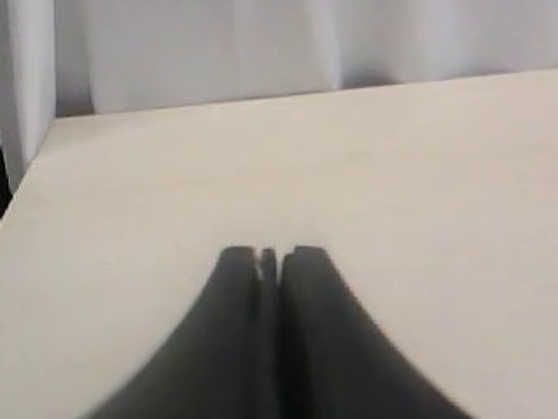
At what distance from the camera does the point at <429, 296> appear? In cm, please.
Roughly 46.1 cm
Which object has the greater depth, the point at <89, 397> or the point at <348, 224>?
The point at <348, 224>
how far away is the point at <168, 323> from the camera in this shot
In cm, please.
Roughly 46.8 cm
